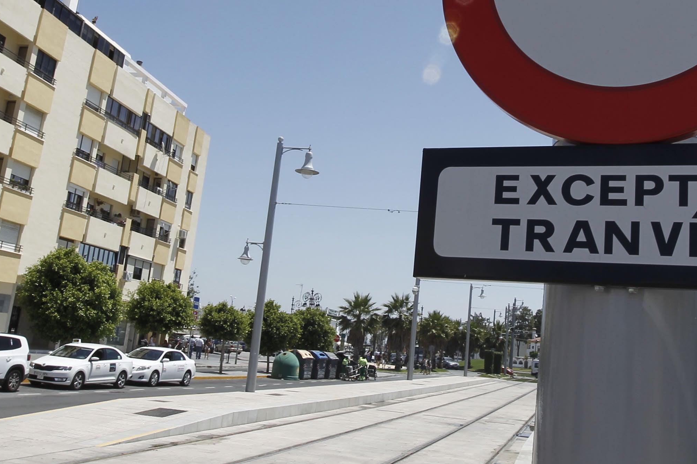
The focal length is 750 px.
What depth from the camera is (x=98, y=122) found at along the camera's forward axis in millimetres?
45987

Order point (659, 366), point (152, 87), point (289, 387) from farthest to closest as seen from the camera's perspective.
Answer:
point (152, 87) → point (289, 387) → point (659, 366)

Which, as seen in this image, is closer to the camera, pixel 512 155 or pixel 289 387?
pixel 512 155

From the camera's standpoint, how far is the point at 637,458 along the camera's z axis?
1.76m

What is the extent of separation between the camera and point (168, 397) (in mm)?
21040

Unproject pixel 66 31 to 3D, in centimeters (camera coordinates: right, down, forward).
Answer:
(-1567, -1129, 4249)

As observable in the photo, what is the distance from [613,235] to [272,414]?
19.0m

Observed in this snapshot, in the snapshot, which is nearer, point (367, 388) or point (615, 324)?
point (615, 324)

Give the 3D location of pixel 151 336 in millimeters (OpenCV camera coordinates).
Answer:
(-12382, 6422, 50178)

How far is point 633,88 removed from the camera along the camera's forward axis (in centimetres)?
182

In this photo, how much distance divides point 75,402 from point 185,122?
40.0 m

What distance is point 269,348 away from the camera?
172ft

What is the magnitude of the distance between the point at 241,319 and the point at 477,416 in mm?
28240

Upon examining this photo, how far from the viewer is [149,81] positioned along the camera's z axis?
58686 millimetres

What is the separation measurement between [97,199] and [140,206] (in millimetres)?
3747

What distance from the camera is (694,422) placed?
1799 mm

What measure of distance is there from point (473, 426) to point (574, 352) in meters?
21.3

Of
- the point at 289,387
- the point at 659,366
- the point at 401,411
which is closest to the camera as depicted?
the point at 659,366

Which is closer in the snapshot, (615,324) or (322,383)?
(615,324)

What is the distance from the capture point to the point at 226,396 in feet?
76.5

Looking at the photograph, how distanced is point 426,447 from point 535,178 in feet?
50.0

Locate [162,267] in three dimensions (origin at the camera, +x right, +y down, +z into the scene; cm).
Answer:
(-1311, 233, 5570)

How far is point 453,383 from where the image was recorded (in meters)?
50.7
